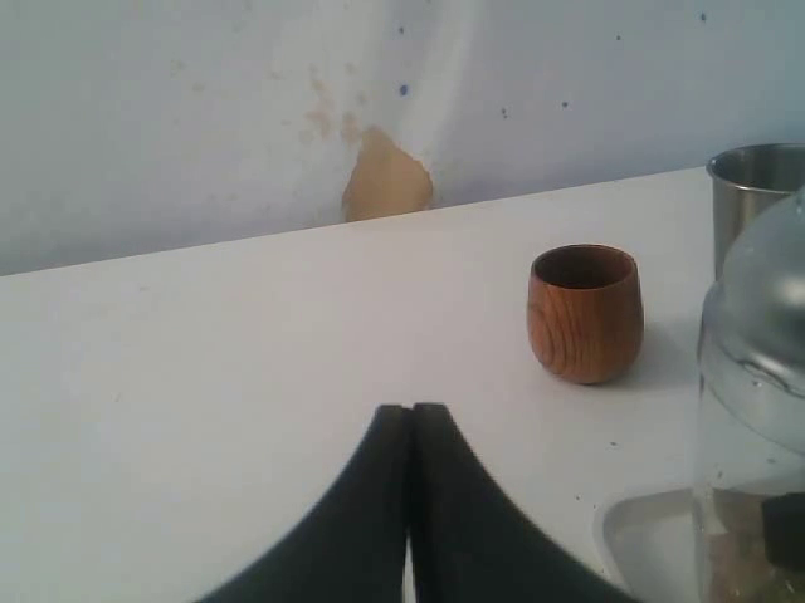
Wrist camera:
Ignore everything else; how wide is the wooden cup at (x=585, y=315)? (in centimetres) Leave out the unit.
7.2
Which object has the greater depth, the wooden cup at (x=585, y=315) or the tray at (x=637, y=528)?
wooden cup
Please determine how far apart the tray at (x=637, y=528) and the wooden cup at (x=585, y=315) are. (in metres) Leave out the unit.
0.121
